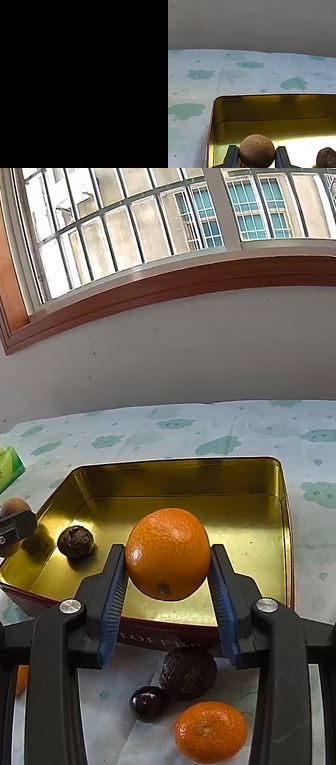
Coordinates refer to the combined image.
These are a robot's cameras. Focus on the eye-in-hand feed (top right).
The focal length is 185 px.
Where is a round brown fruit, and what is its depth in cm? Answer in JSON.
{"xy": [257, 151], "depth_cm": 11.2}
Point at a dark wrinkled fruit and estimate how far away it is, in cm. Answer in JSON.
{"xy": [328, 161], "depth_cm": 20.4}
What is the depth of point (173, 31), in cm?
59.1
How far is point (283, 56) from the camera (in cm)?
49.8
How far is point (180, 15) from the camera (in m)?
0.558
